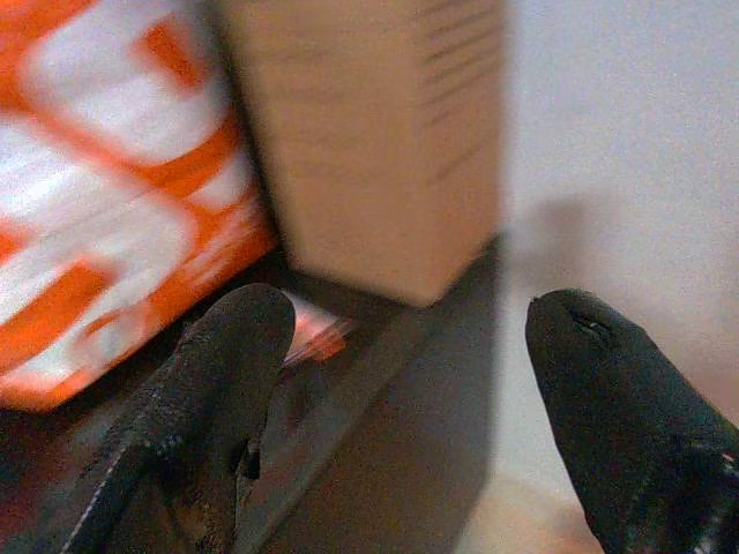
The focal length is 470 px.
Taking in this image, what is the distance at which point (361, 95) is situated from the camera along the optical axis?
0.334 metres

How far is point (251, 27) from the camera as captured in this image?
1.171 ft

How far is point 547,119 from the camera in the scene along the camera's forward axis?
1.441ft

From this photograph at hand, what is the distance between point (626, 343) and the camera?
73mm

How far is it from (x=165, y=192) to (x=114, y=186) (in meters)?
0.039

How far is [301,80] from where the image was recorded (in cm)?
35.9

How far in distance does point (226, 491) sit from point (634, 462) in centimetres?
5.8

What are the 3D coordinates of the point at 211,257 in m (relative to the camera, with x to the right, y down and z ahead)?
(-0.148, -0.021, 0.424)

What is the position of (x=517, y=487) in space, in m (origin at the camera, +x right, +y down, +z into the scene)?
(0.255, 0.368, 0.830)

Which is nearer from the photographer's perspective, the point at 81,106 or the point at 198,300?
the point at 81,106

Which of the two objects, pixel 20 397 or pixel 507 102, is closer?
pixel 20 397

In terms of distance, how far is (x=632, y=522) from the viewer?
0.065 meters

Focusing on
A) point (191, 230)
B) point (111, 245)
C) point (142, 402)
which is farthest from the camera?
point (191, 230)

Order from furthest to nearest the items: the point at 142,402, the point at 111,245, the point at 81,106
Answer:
the point at 111,245 → the point at 81,106 → the point at 142,402

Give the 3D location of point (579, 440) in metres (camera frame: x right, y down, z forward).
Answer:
(0.034, 0.027, 0.079)

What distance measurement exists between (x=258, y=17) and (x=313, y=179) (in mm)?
133

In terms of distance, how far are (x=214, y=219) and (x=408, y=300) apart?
0.189m

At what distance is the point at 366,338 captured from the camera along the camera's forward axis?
0.402 m

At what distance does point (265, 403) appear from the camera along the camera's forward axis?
8.5cm

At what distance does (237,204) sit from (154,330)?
13.3cm

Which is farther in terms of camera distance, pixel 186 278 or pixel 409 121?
pixel 186 278

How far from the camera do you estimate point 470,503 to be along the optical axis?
0.798 m

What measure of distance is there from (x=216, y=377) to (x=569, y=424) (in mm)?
60
